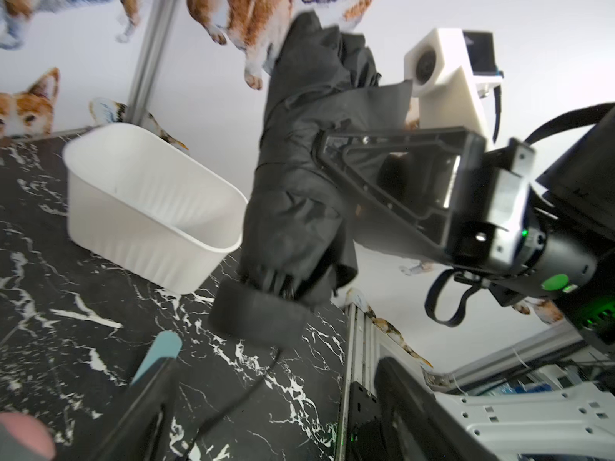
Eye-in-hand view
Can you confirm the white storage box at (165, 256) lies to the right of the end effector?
no
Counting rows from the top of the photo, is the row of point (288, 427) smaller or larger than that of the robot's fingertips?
larger
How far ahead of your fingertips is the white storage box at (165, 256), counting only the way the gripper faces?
234 mm
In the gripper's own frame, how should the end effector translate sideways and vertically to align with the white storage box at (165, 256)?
154 mm to the left; 106 mm down
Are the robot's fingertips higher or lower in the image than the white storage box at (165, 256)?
lower
